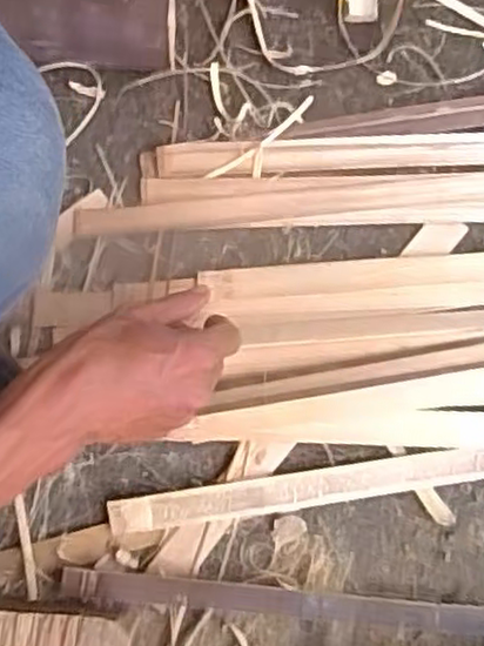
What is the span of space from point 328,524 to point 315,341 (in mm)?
125

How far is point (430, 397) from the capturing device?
56.3 cm

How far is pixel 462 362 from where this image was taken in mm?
559

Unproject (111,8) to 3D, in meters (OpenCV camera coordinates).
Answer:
(-0.096, -0.231, 0.575)

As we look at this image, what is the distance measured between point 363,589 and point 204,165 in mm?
319

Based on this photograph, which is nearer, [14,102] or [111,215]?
[14,102]

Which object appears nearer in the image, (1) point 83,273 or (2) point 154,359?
(2) point 154,359

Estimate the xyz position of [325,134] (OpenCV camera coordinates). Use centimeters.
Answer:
(6.4, -14.4, 60.8)

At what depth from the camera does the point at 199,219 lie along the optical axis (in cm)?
60.0

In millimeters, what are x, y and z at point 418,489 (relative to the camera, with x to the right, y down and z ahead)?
(122, 113, 568)

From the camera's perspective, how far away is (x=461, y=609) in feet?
1.788

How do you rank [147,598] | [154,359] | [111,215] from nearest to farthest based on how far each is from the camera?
[154,359]
[147,598]
[111,215]

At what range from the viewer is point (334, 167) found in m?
0.605

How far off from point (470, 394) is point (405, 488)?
3.10 inches

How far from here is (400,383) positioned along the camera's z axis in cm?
55.9

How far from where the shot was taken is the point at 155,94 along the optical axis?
2.049ft

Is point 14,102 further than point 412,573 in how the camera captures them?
No

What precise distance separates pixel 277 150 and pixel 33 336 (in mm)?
227

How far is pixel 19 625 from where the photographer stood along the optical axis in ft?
1.663

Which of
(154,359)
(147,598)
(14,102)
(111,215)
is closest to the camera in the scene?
(14,102)

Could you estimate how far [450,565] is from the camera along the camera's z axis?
1.841 ft

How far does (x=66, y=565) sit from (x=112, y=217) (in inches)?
9.65

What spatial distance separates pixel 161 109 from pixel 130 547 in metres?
0.325
